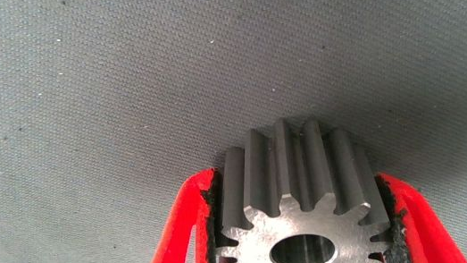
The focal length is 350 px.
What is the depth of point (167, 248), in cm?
6.7
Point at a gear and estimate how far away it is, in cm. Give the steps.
Position in the image: (305, 218)
Edges: (222, 208), (384, 208)
Span in the image = 384 - 222 = 162 px
Actual span ≈ 3.6 cm
Depth = focal length * actual span / span in the image = 350 * 3.6 / 162 = 7.8 cm
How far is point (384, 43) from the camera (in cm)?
7.6
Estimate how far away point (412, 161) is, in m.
0.098
